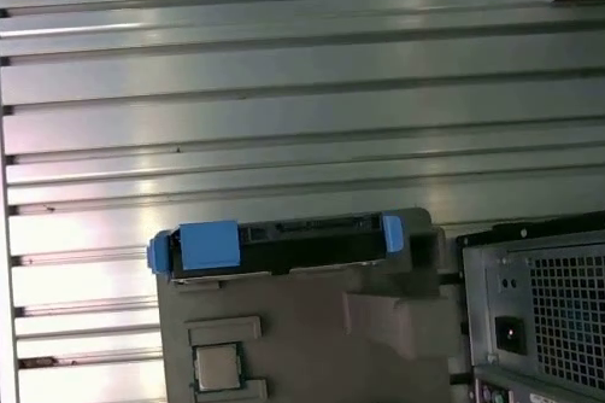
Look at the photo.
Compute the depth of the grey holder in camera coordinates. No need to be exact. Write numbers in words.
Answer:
thirty-seven centimetres
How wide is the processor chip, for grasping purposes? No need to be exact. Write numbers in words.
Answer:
three centimetres
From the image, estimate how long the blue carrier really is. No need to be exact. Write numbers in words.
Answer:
twelve centimetres
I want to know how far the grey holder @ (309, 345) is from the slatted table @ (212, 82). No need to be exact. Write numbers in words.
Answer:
twenty-two centimetres
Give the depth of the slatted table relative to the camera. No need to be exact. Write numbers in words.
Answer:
thirty-eight centimetres
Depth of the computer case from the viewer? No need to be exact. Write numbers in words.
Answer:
thirty centimetres
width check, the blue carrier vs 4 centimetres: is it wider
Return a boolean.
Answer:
false
